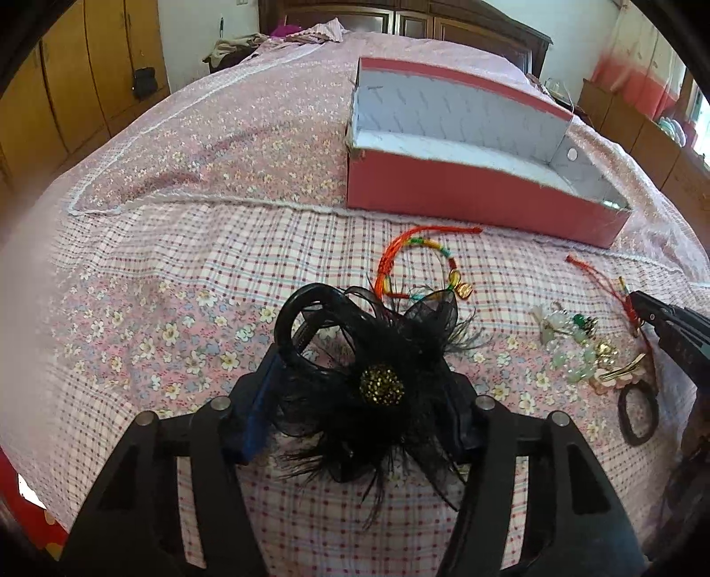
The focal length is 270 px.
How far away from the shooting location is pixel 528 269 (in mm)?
156

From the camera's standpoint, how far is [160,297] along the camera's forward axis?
130 mm

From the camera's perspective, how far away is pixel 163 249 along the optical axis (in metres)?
0.153

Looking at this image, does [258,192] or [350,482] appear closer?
[350,482]

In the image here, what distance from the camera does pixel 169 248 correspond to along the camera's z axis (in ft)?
0.505

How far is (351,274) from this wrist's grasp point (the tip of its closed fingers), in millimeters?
45

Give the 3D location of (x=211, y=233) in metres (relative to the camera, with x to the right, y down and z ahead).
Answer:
(-0.093, -0.034, 0.164)

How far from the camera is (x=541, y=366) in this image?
11.8 centimetres

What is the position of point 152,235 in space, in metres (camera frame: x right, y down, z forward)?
(-0.148, -0.035, 0.163)

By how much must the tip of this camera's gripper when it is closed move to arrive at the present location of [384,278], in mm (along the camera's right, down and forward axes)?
(19, -37, 21)

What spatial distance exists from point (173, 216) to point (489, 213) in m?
0.238

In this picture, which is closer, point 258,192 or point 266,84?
point 258,192

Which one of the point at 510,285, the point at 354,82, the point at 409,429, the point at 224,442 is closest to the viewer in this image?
the point at 224,442

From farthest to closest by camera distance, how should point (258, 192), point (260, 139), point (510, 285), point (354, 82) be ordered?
point (354, 82) > point (260, 139) > point (258, 192) > point (510, 285)

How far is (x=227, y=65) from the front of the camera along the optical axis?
113.6 cm

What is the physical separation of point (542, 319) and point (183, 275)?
0.716 ft

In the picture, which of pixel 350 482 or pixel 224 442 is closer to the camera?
pixel 224 442

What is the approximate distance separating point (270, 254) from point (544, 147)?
356 millimetres

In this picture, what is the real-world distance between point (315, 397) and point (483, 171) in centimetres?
15.3

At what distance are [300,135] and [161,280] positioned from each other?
19.9 cm

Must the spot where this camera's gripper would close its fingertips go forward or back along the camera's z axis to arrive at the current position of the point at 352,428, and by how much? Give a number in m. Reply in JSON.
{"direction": "back", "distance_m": 0.042}

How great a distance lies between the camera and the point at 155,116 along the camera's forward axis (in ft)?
1.232

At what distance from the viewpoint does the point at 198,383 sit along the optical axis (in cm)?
10.7

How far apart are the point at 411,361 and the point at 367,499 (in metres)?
0.060

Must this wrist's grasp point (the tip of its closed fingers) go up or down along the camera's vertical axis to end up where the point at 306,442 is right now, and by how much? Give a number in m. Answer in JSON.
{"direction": "down", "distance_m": 0.031}

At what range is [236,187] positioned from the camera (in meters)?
0.198

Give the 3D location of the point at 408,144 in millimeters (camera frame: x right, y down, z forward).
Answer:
(61, -144, 254)
